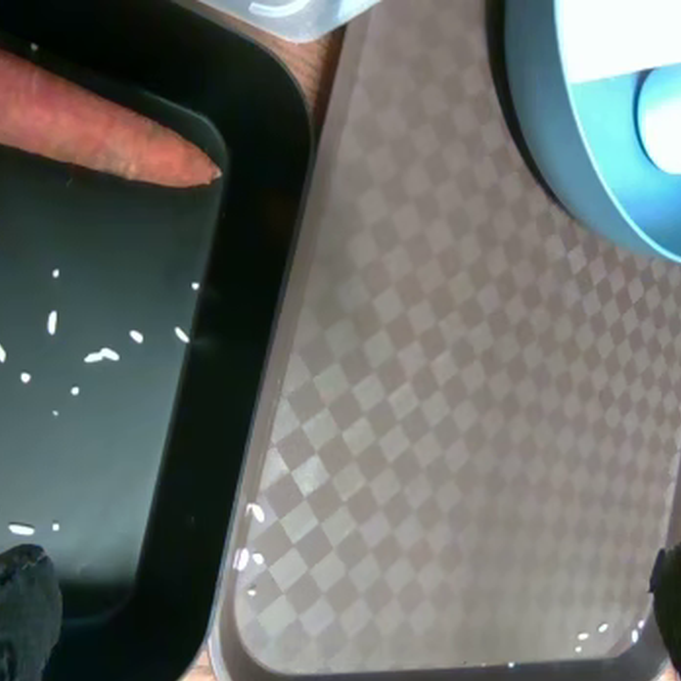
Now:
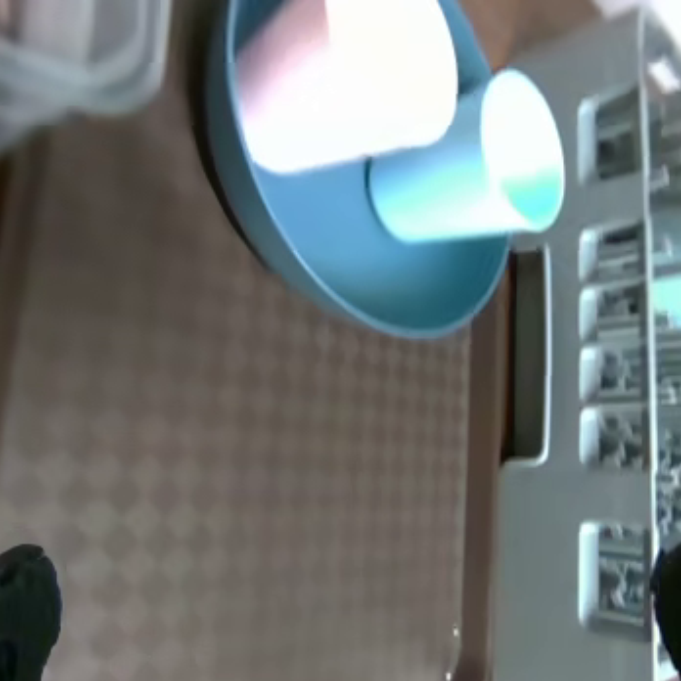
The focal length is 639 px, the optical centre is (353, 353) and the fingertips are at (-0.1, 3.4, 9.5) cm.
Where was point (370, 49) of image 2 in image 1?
out of view
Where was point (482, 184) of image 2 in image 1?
out of view
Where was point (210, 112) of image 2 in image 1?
[510, 11]
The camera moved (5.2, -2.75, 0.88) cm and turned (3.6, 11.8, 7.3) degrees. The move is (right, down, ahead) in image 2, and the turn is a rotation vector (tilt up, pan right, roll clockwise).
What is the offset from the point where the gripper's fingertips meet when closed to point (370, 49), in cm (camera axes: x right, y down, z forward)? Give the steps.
In image 1: out of view, so can't triangulate
Depth by eye ≈ 23.4 cm
Right of the camera = (x - centre x) × depth / focal length = (370 - 353) × 23.4 / 639 = 0.6 cm
Down from the camera = (y - centre y) × depth / focal length = (49 - 353) × 23.4 / 639 = -11.1 cm
From the fingertips = (right, down, depth) - fingertips = (0.6, -11.1, 23.4) - (-0.1, 3.4, 9.5) = (0.7, -14.5, 13.9) cm
Would the fingertips close on that exact spot? no
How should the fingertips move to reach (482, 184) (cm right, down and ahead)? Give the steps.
In image 1: out of view, so can't triangulate
Depth by eye ≈ 29.1 cm
Right of the camera = (x - centre x) × depth / focal length = (482 - 353) × 29.1 / 639 = 5.9 cm
Down from the camera = (y - centre y) × depth / focal length = (184 - 353) × 29.1 / 639 = -7.7 cm
From the fingertips = (right, down, depth) - fingertips = (5.9, -7.7, 29.1) - (-0.1, 3.4, 9.5) = (6.0, -11.1, 19.6) cm
Would the fingertips close on that exact spot? no
